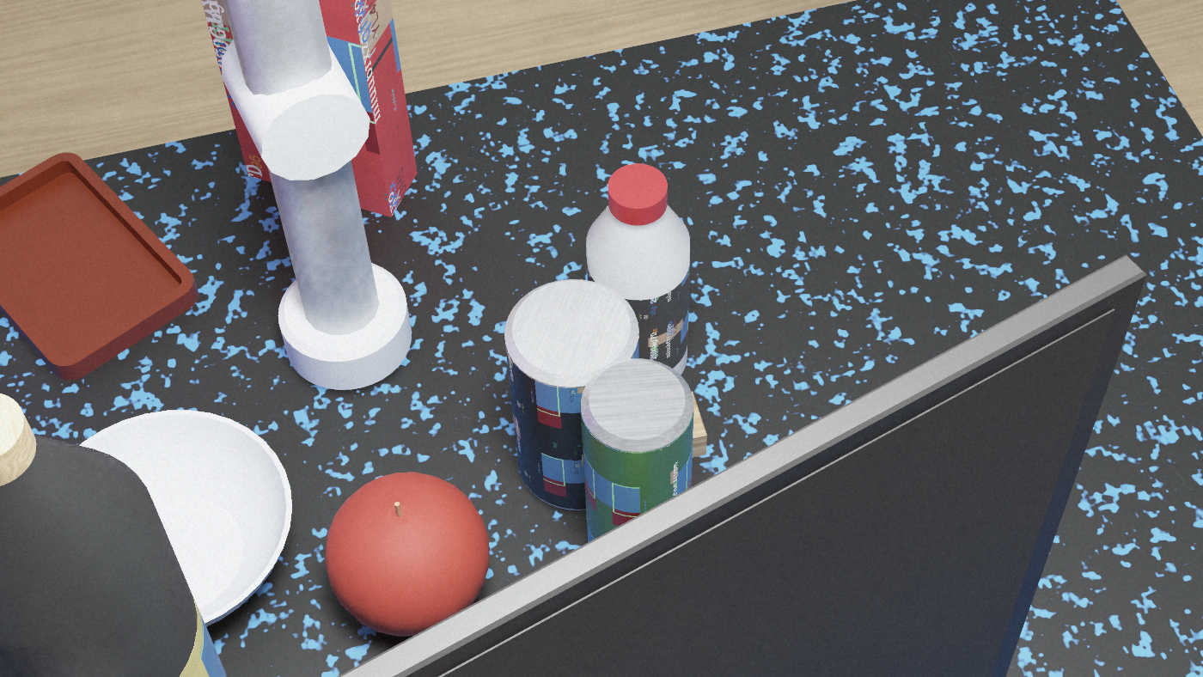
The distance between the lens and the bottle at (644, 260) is 0.926m.
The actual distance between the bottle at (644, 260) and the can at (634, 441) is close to 0.126m.
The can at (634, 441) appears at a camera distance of 0.835m.
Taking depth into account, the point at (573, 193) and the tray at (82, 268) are 0.294m apart.
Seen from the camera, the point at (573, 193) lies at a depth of 1.102m.
